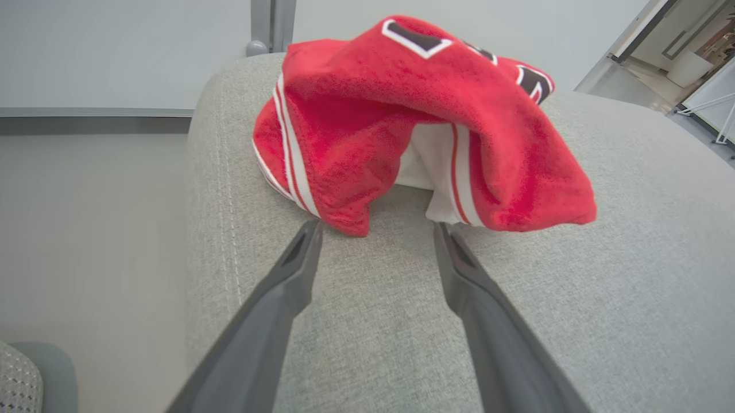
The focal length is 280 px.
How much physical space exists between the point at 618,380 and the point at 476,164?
166mm

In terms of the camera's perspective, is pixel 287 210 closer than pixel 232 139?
Yes

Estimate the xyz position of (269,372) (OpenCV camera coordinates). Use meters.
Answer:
(-0.023, 0.040, 0.066)

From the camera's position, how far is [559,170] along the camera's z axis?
4.64 inches

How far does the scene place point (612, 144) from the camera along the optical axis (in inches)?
14.98

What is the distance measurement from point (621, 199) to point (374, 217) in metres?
0.281

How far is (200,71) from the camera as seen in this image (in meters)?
0.546

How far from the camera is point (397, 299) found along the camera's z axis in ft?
0.525

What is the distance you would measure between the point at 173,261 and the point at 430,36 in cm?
52.5

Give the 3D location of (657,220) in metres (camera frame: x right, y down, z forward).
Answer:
(0.305, 0.016, 0.285)

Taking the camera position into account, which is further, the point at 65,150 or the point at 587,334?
the point at 65,150

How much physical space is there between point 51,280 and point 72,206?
139mm

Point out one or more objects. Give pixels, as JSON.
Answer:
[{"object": "jersey", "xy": [425, 113]}]

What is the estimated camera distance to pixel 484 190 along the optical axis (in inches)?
5.09

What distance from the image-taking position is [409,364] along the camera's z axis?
5.57 inches

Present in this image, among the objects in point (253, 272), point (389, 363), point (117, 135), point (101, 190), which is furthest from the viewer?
point (117, 135)

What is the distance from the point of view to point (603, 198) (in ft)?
0.920

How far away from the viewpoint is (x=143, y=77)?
520 millimetres
